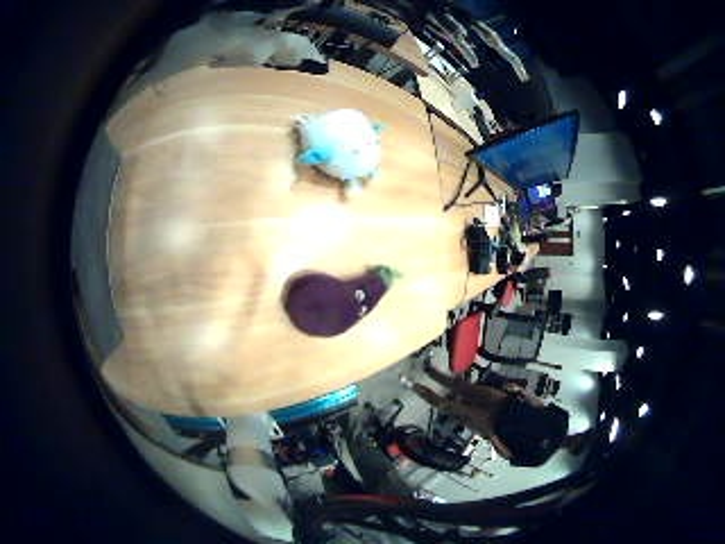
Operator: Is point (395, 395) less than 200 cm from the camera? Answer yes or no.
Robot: yes
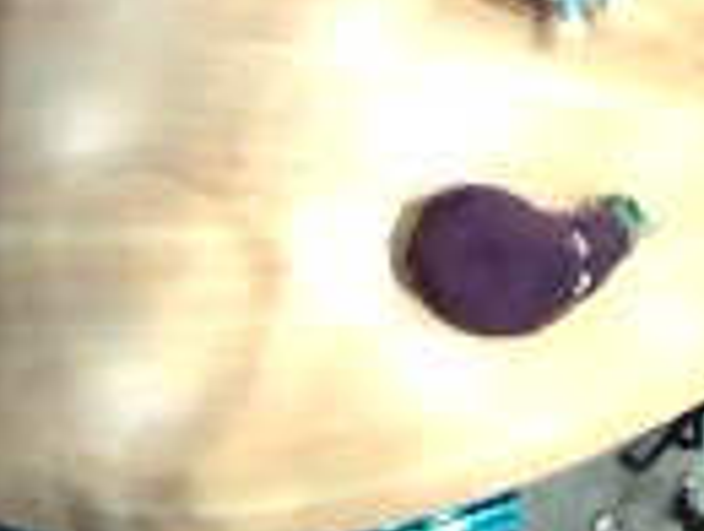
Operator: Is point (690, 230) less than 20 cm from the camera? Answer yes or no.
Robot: no
